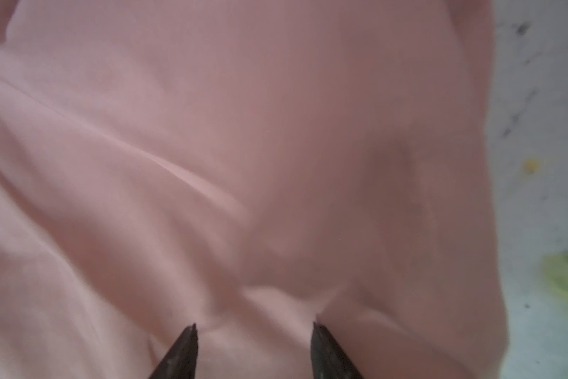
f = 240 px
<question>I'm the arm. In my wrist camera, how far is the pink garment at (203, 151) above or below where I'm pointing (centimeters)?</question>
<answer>6 cm up</answer>
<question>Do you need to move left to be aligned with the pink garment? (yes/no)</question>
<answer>Yes</answer>
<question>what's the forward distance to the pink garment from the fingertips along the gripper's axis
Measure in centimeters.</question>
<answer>3 cm</answer>
